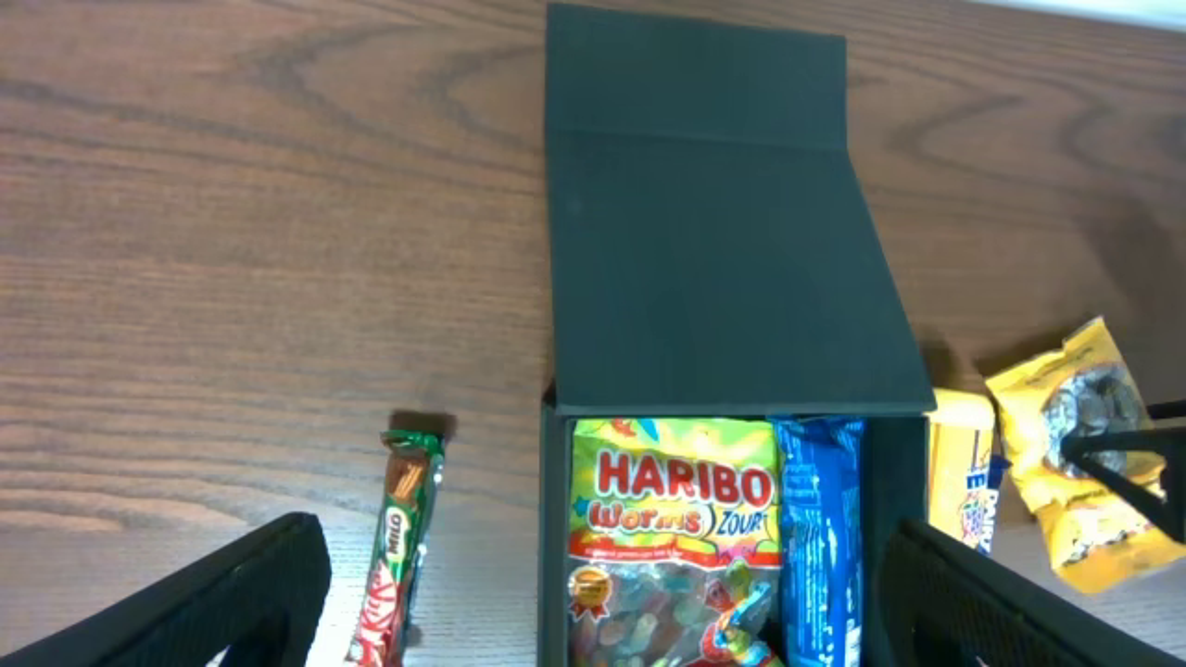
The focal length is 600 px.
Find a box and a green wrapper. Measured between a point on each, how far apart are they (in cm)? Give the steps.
Box: at (731, 317), depth ≈ 31.7 cm
Green wrapper: at (414, 462), depth ≈ 31.9 cm
Gap in the image plane ≈ 18.4 cm
Depth gap = 31.9 - 31.7 = 0.2 cm
Straight-line distance = √(gap in the image plane² + depth gap²) = √(18.4² + 0.2²) = 18.4 cm
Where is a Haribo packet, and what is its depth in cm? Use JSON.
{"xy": [673, 515], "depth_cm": 34.8}
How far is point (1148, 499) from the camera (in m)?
0.354
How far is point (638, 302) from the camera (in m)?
0.311
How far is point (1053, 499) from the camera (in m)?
0.389
